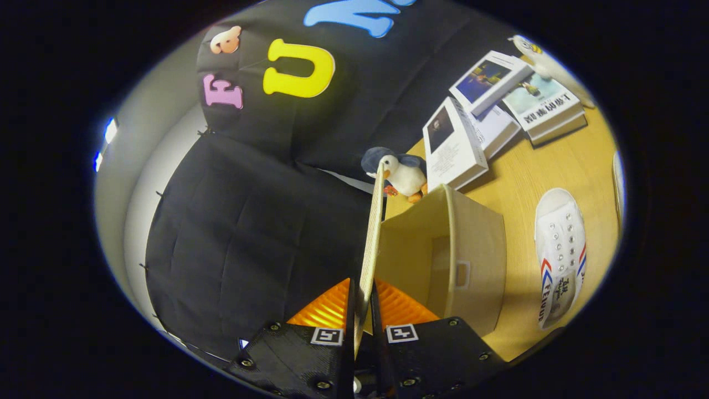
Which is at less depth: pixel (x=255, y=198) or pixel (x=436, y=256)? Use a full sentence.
From the camera's viewpoint, the closer of pixel (x=255, y=198) and pixel (x=436, y=256) is pixel (x=436, y=256).
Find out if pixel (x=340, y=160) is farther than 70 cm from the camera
Yes.
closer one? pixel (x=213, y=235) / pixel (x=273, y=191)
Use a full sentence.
Between pixel (x=213, y=235) and pixel (x=273, y=191), the one more in the foreground is pixel (x=213, y=235).
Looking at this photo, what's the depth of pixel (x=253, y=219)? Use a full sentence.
In this image, the depth of pixel (x=253, y=219) is roughly 84.5 cm.
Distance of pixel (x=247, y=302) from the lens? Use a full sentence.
From the viewpoint of this photo, pixel (x=247, y=302) is 64.9 cm away.
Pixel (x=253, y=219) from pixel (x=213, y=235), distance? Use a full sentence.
As the crow flies, pixel (x=253, y=219) to pixel (x=213, y=235) is 26.0 cm.
